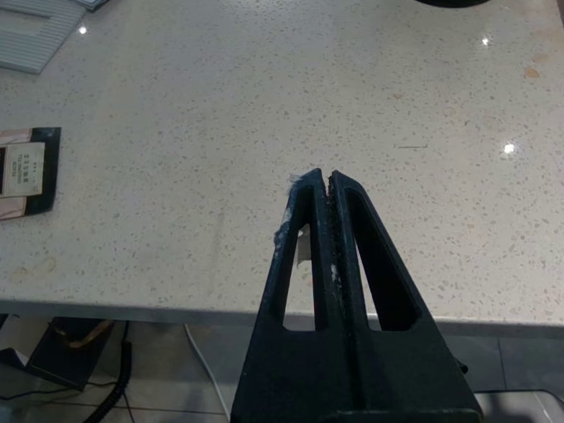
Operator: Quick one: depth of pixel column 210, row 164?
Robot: 399 mm
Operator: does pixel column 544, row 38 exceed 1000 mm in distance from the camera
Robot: no
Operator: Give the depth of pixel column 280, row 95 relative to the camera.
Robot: 437 mm
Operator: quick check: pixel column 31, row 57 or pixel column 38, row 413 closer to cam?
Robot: pixel column 31, row 57
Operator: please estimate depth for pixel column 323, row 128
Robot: 416 mm
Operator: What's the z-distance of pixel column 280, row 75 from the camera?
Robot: 450 mm
